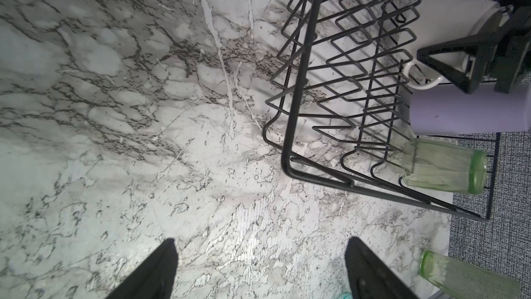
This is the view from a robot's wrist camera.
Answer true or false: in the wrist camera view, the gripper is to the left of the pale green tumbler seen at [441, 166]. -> true
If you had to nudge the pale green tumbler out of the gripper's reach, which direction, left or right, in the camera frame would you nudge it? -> right
